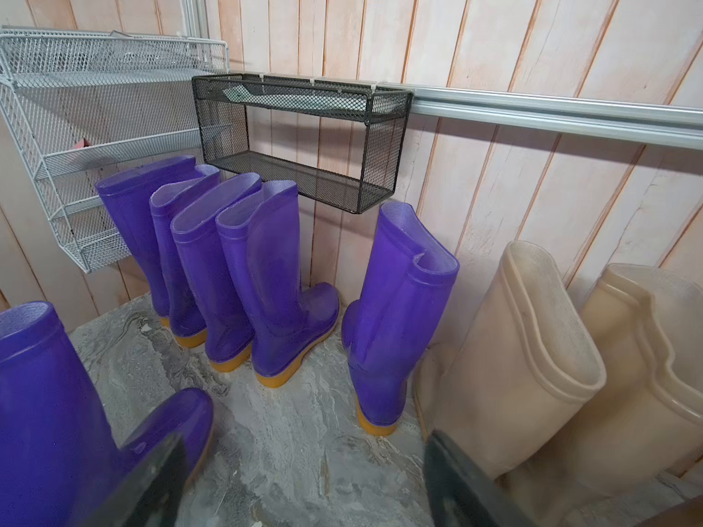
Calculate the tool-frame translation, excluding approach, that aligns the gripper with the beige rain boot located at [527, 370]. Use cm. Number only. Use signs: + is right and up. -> [16.1, -7.5]
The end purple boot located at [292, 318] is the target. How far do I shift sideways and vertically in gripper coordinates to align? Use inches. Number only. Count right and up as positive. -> [-1.0, -7.1]
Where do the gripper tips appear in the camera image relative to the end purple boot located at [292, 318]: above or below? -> below
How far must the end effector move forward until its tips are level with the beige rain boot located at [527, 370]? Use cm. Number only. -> 11.4
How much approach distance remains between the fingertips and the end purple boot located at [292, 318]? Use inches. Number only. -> 13.0
